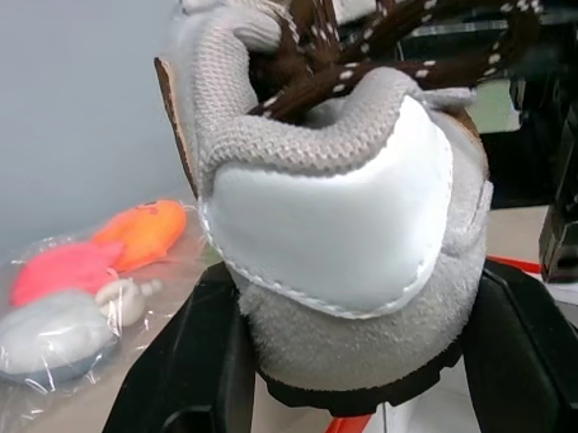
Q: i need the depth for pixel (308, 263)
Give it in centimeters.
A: around 6.7cm
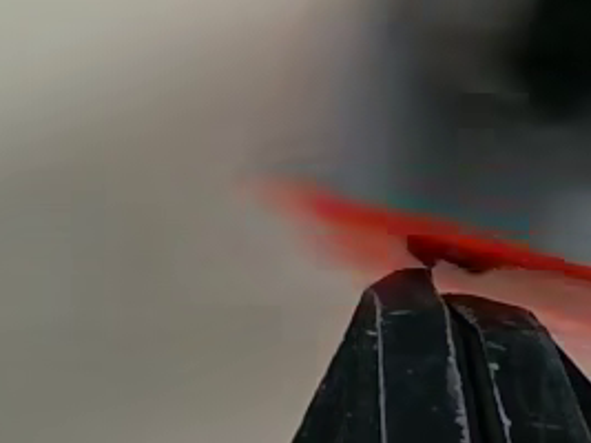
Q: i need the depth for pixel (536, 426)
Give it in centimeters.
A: around 6.6cm
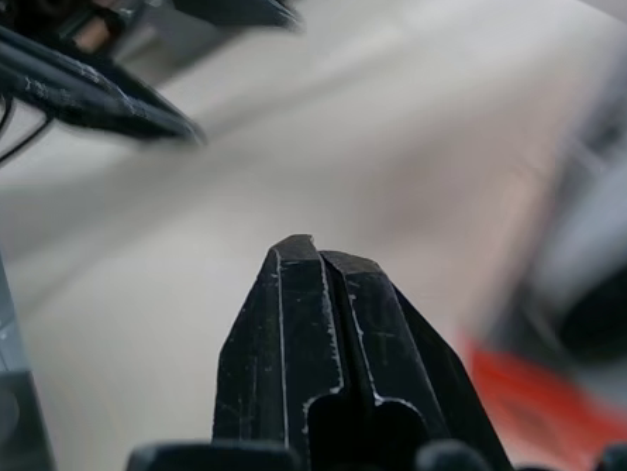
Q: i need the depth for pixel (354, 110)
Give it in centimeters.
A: around 32.8cm
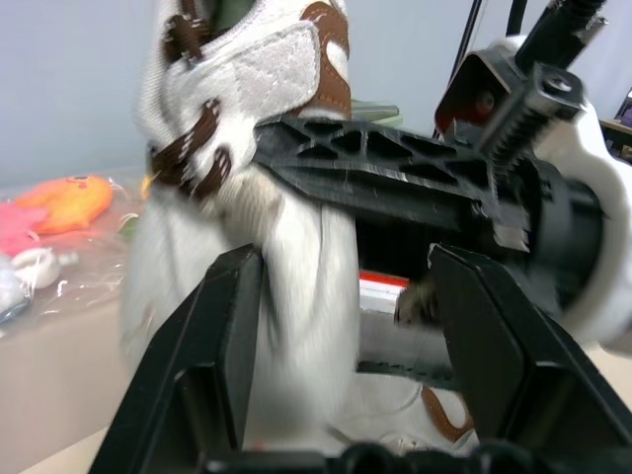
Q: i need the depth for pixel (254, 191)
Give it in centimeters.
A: around 9.4cm
